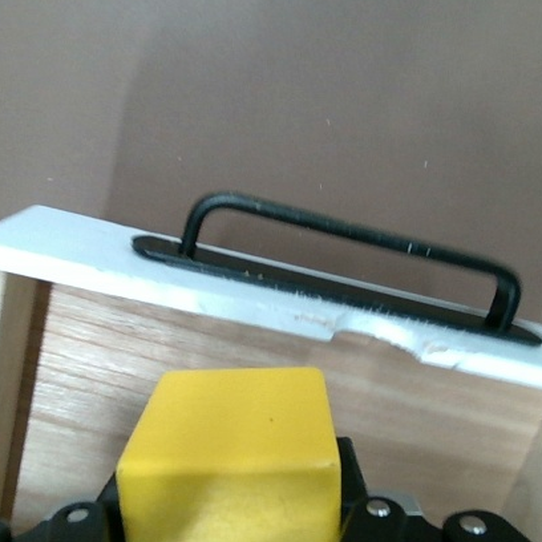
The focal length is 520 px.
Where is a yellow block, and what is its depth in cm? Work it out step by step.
Pixel: (229, 468)
Endpoints: (117, 479), (339, 479)
Apparent size = 339 - 117 = 222 px
Actual size ≈ 5.1 cm
Depth = focal length · actual size / apparent size = 520 · 5.1 / 222 = 11.9 cm
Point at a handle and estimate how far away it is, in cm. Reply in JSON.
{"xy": [506, 298], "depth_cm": 23.6}
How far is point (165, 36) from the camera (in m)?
0.33
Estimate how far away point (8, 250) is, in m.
0.18
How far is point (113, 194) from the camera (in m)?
0.35
